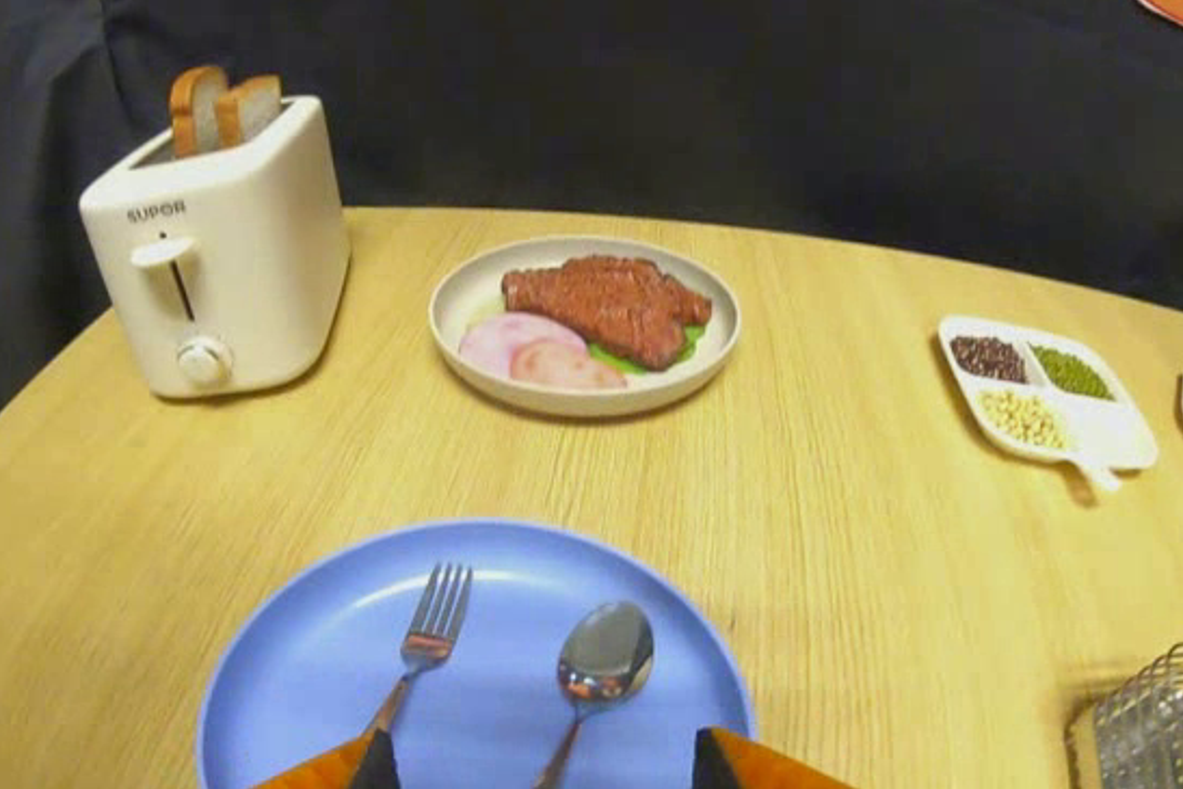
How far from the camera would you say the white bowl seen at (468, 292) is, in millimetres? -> 475 millimetres
